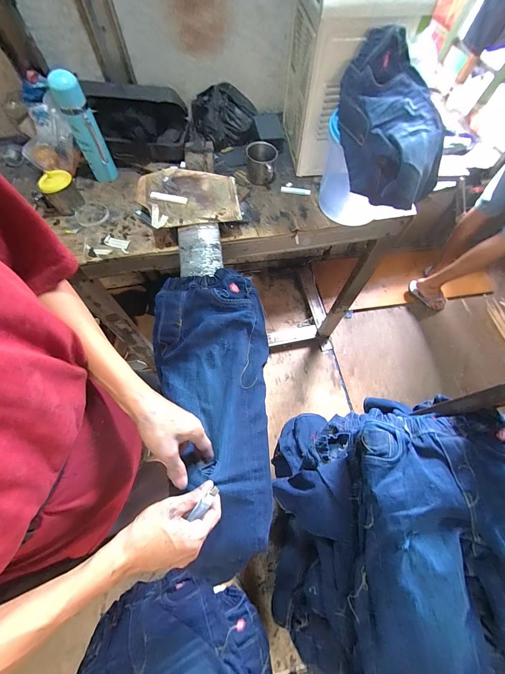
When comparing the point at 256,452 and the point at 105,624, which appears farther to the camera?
the point at 105,624

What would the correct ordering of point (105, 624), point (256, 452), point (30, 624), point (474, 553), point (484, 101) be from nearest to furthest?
point (30, 624)
point (256, 452)
point (474, 553)
point (105, 624)
point (484, 101)

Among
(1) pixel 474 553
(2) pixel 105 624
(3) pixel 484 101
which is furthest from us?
(3) pixel 484 101

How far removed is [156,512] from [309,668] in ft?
4.276

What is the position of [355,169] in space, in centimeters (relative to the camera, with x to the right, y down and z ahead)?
(20.2, -32.7, 54.5)

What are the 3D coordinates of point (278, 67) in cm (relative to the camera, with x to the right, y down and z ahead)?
(7.8, -81.5, 84.2)

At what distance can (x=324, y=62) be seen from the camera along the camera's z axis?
644 mm

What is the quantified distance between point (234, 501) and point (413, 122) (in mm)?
768

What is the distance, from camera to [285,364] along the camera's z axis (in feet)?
4.888

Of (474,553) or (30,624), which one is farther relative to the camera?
(474,553)

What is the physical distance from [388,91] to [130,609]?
1.338 meters

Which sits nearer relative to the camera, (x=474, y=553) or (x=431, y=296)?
(x=474, y=553)

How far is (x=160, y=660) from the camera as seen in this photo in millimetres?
625

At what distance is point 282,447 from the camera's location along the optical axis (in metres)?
1.067

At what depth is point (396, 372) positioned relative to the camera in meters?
1.515

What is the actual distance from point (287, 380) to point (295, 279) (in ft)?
1.961

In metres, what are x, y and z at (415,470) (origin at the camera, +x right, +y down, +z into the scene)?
(0.322, 0.262, 0.548)

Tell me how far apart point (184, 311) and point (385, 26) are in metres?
0.675

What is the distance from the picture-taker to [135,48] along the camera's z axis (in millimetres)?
790

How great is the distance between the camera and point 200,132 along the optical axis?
852 mm

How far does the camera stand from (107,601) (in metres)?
1.100

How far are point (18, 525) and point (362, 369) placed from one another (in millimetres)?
1512

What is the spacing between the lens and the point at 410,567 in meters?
0.489
